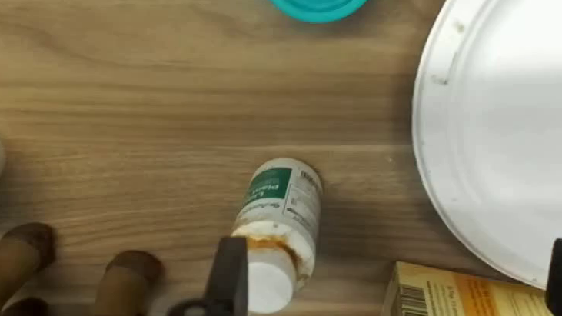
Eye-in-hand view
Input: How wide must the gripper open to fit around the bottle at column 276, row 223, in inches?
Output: roughly 1.5 inches
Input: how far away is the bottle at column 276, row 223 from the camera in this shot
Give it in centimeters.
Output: roughly 24.5 centimeters
